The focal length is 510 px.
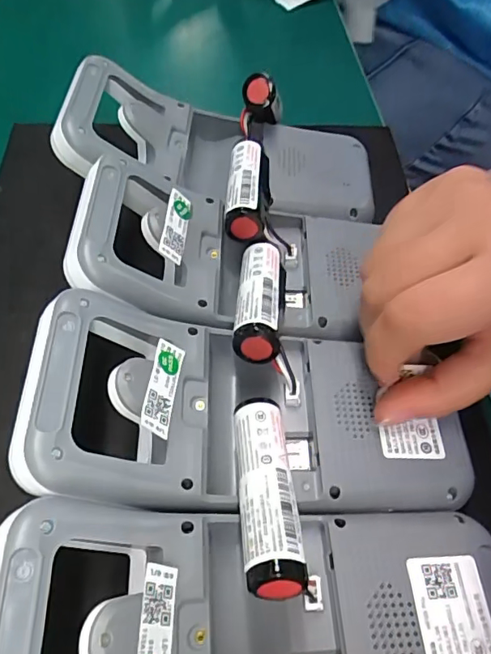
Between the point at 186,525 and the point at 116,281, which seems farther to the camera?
the point at 116,281

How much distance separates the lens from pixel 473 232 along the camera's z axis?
0.578 feet

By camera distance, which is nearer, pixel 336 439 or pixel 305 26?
pixel 336 439

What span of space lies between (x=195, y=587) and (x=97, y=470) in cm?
4.8

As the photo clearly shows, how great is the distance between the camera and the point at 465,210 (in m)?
0.183

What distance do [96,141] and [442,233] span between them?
16.5 centimetres

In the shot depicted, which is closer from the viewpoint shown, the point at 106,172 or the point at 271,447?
the point at 271,447

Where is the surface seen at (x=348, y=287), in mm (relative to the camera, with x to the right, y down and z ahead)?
(49, -18, 241)

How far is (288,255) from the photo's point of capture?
0.255 m

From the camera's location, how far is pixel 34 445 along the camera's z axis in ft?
0.515

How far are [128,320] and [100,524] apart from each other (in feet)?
0.248

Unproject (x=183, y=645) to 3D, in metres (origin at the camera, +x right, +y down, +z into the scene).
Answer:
(-0.019, 0.096, 0.154)

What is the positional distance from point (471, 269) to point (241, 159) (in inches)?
5.34

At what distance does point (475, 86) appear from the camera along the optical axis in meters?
0.550

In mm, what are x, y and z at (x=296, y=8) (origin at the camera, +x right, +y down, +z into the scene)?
(46, -287, 462)

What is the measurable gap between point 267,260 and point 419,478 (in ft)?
0.360

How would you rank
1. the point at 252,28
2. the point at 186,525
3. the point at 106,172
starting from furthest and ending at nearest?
the point at 252,28, the point at 106,172, the point at 186,525

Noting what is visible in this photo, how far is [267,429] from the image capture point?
18.2 cm

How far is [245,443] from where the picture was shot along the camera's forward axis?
18.0 cm

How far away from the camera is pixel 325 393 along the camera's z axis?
0.687 ft

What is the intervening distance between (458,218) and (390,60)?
1.562ft

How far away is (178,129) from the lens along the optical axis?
285 millimetres

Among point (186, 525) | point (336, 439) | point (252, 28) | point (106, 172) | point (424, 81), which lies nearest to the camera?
point (186, 525)
